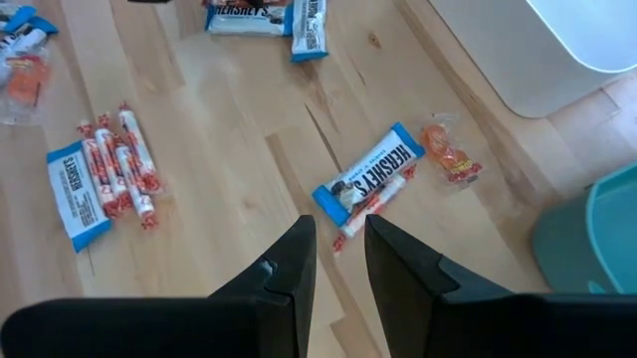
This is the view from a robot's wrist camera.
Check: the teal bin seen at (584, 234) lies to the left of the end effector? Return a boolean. false
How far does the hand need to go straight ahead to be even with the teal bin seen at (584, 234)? around 0.053 m
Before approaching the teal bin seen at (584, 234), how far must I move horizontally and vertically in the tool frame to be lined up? right by 0.131 m, down by 0.032 m
